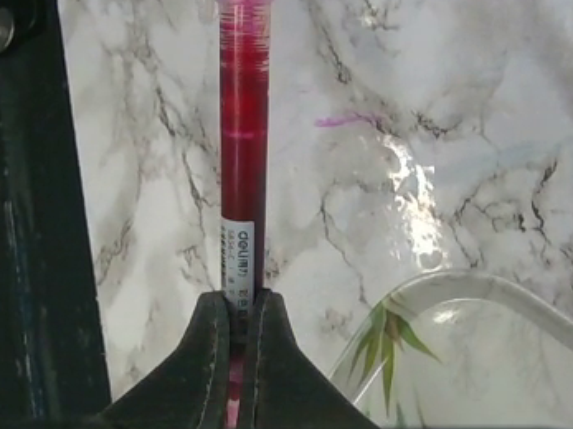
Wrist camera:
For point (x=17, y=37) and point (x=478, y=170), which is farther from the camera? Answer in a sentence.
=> I think point (x=17, y=37).
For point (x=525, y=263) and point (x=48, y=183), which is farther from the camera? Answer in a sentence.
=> I think point (x=48, y=183).
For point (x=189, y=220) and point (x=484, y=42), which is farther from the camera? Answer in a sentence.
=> I think point (x=189, y=220).
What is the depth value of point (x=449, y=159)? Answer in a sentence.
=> I'd estimate 266 millimetres.
